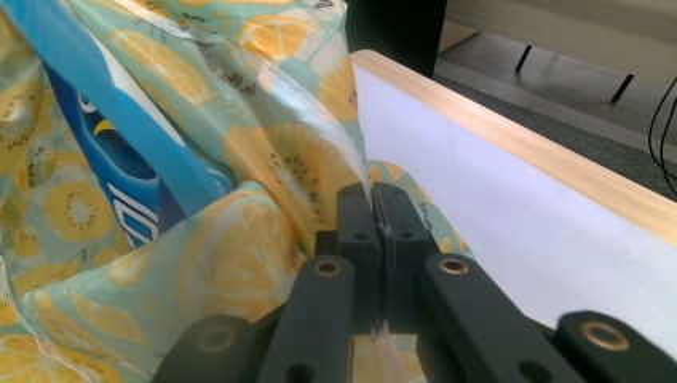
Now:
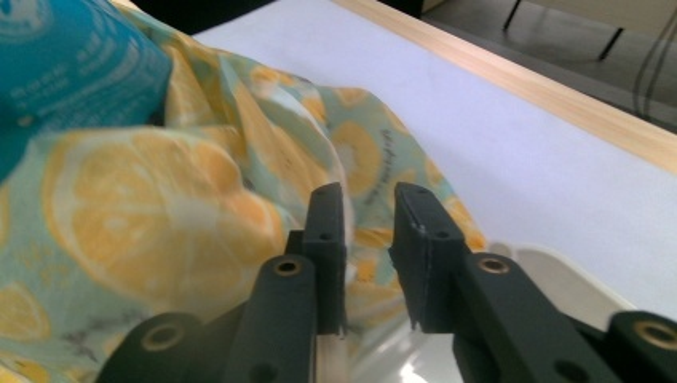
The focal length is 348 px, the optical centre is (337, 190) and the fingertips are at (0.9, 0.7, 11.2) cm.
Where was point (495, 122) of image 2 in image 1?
[510, 191]
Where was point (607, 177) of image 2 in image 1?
[617, 251]
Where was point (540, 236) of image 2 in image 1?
[555, 307]
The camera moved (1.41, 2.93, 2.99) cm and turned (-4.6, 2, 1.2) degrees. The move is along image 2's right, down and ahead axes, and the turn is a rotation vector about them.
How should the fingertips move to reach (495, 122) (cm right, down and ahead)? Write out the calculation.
Same point in image 1: (510, 191)
Lens distortion: small
Corrected for the turn = (510, 191) rotated by (4.6, -2, -1.2) degrees = (495, 160)
Disparity in y = 160 − 122 = 38 px
Pixels from centre = 160 − 190 = -30 px
Depth = (focal length × move down − pixels from centre × move ahead) / disparity = (348 × 2.93 − (-30) × 2.99) / 38 = (1019.64 − (-89.7)) / 38 = 1109.34 / 38 = 29.2 cm
Right of the camera = (x − centre x) × depth / focal length = (495 − 337) × 29.2 / 348 = 13.3 cm
Down from the camera = (y − centre y) × depth / focal length = (122 − 190) × 29.2 / 348 = -5.7 cm
From the fingertips = (right, down, depth) − fingertips = (13.3, -5.7, 29.2) − (0.9, 0.7, 11.2) = (12.4, -6.4, 18.0) cm
Would closing now pinch that exact spot? no
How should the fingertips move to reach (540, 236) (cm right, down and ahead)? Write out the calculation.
Same point in image 1: (555, 307)
Lens distortion: small
Corrected for the turn = (555, 307) rotated by (4.6, -2, -1.2) degrees = (536, 270)
Disparity in y = 270 − 236 = 34 px
Pixels from centre = 270 − 190 = 80 px
Depth = (focal length × move down − pixels from centre × move ahead) / disparity = (348 × 2.93 − 80 × 2.99) / 34 = (1019.64 − 239.2) / 34 = 780.44 / 34 = 23.0 cm
Right of the camera = (x − centre x) × depth / focal length = (540 − 337) × 23.0 / 348 = 13.4 cm
Down from the camera = (y − centre y) × depth / focal length = (236 − 190) × 23.0 / 348 = 3.0 cm
From the fingertips = (right, down, depth) − fingertips = (13.4, 3.0, 23.0) − (0.9, 0.7, 11.2) = (12.5, 2.3, 11.8) cm
Would closing now pinch that exact spot? no
